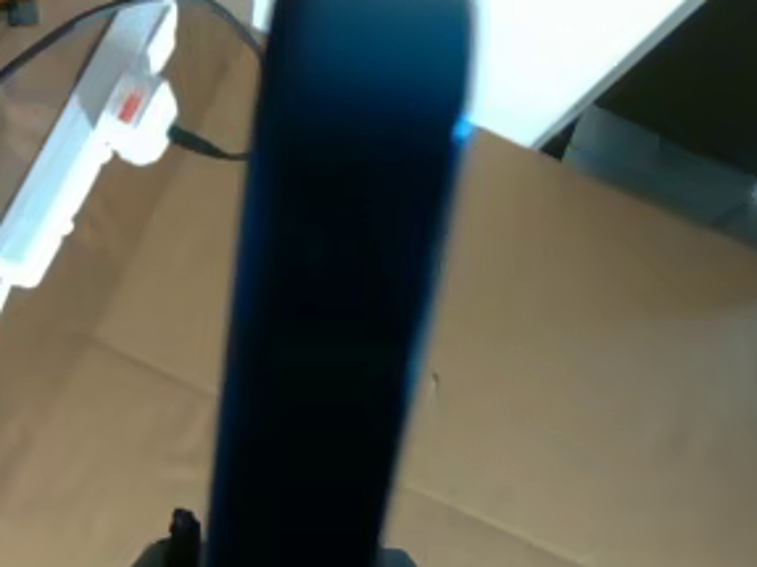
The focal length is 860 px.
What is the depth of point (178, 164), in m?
0.957
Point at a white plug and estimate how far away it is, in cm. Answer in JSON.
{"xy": [117, 114], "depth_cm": 51.1}
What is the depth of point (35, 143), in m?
0.512
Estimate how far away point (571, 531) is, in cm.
90.9
